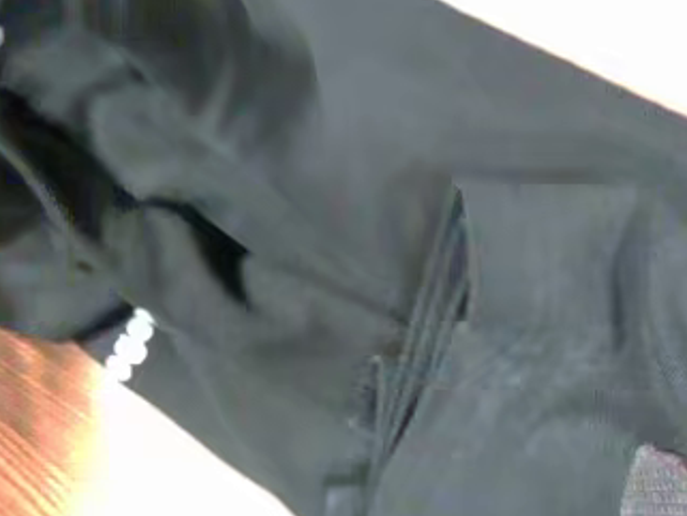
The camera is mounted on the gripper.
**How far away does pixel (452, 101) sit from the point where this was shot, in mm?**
approximately 236mm

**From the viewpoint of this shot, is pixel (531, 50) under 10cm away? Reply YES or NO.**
NO

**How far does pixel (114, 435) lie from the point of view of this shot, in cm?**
approximately 28.9cm

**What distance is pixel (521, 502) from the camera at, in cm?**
approximately 20.6cm

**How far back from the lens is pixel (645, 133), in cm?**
approximately 21.3cm

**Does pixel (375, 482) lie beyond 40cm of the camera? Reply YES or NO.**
NO

